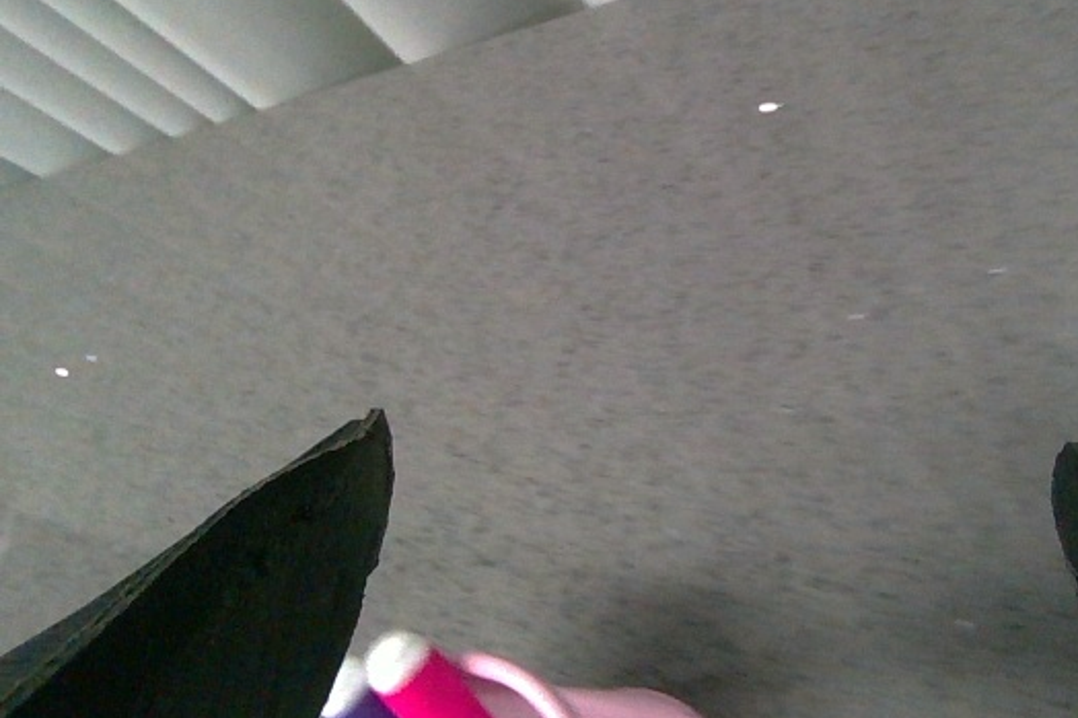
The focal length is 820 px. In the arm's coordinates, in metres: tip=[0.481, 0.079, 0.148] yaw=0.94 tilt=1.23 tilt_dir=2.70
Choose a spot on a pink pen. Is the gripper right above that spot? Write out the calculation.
Pink pen: pixel (418, 684)
Where the gripper would land: (991, 709)
Error right in the image ~ -0.106 m
Error up in the image ~ -0.003 m
Image right, in the arm's axes = (cos(yaw), sin(yaw)) = (cos(0.94), sin(0.94)) = (0.590, 0.808)
Image up, in the arm's axes = (-sin(yaw), cos(yaw)) = (-0.808, 0.590)
Move = error right * image right + error up * image up = -0.106 * (0.590, 0.808) + (-0.003) * (-0.808, 0.590) = (-0.060, -0.087) m
Goal = tip + move = (0.481, 0.079) + (-0.060, -0.087) = (0.421, -0.008) m
Distance to move = sqrt((-0.060)**2 + (-0.087)**2) = 0.106 m
Lined up (within 0.02 m)? 0.106 >= 0.02, so no
